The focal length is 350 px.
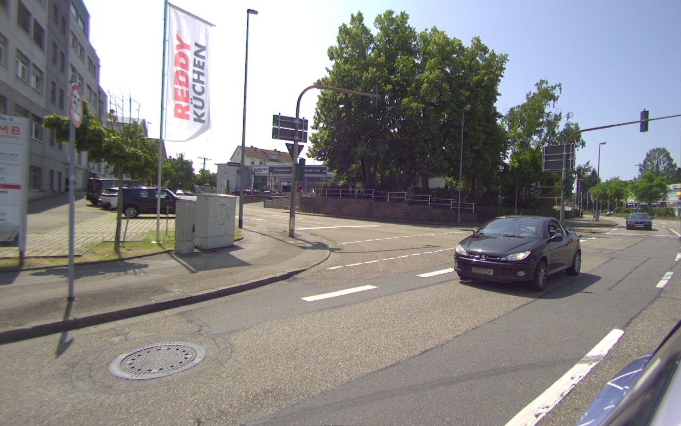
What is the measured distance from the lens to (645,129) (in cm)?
1961

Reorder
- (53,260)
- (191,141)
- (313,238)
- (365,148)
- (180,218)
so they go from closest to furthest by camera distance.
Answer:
(53,260) < (180,218) < (191,141) < (313,238) < (365,148)

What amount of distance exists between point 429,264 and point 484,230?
1908mm

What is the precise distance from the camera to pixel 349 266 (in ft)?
29.2

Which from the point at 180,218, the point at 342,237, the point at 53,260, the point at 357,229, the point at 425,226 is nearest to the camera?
the point at 53,260

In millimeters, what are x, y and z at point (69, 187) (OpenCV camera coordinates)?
(-24928, -1878, 32931)

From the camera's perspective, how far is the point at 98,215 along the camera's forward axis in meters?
20.3

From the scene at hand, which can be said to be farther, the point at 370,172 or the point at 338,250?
the point at 370,172

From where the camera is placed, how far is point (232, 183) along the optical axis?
70054mm

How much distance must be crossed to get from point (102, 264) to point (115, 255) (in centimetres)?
97

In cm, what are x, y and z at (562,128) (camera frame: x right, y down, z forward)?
(2356, -802, 3657)

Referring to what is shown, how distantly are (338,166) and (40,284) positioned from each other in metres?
33.1

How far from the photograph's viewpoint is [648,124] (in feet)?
64.0

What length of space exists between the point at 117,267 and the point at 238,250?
131 inches

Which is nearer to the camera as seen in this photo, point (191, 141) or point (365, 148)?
point (191, 141)

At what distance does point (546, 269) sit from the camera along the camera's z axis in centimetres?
674

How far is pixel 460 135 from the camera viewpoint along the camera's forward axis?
32909 mm

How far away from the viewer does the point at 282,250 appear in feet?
36.0

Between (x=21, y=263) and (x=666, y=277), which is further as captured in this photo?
(x=666, y=277)

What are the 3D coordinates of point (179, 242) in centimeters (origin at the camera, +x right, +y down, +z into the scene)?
(-416, 87, 937)

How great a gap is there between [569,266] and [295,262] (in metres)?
6.29

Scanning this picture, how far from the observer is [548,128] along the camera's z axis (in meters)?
38.4

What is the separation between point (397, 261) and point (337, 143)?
26576 millimetres
